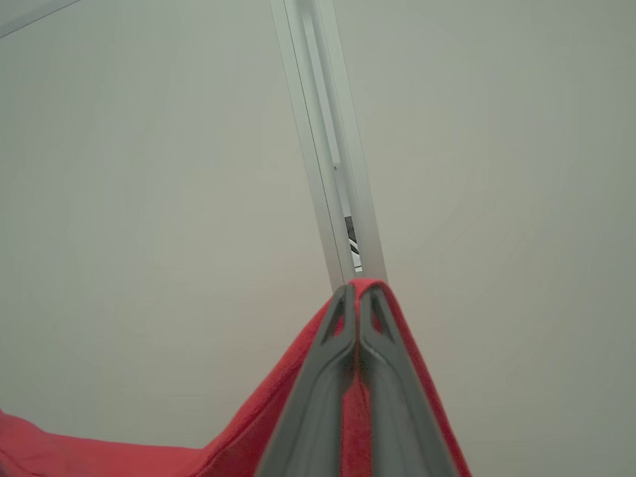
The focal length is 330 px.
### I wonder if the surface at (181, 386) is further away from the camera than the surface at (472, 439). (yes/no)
Yes.

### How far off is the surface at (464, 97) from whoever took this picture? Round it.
I'd say 40 cm.

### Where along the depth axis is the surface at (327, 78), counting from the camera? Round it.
It's 44 cm away.

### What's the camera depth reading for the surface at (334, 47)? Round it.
Its depth is about 43 cm.

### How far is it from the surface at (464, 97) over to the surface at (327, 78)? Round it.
It comes to 18 cm.

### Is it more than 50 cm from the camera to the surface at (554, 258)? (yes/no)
No.

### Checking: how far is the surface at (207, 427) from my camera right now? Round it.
About 49 cm.

